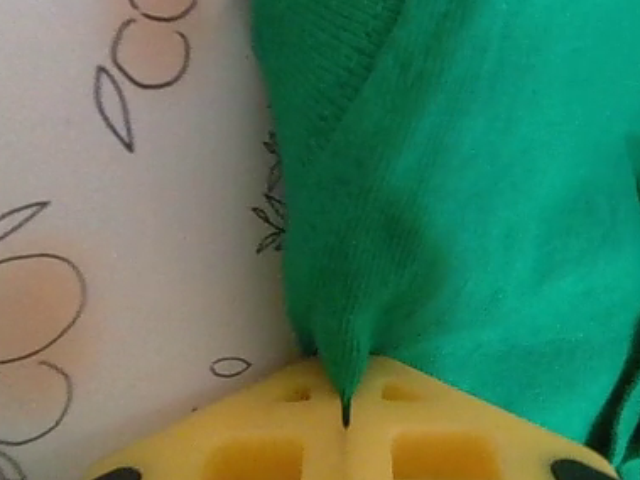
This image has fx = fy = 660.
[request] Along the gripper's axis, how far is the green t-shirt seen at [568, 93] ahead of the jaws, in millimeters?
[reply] 39
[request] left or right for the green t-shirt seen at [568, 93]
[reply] right
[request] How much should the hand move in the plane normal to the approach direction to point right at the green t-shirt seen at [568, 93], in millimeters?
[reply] right by 40, then up by 30
